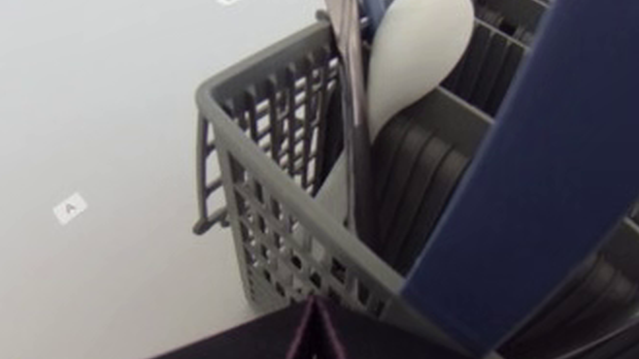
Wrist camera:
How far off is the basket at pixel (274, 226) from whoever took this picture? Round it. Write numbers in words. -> Twelve centimetres
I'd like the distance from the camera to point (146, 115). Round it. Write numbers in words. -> Twenty-six centimetres
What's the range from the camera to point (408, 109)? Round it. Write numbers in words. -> Thirteen centimetres
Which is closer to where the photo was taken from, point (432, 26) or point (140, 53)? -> Point (432, 26)
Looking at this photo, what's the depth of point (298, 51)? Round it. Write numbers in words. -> Thirteen centimetres
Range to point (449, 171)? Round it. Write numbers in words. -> Twelve centimetres
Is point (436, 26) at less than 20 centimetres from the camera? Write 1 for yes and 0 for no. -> 1
